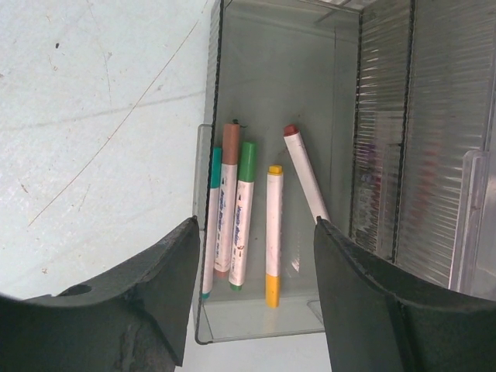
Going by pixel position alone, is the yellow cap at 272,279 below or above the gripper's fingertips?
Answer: below
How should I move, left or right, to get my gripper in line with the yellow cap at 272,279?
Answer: right
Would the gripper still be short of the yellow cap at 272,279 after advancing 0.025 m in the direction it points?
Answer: yes
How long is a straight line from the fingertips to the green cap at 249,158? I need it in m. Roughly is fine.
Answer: 0.11 m
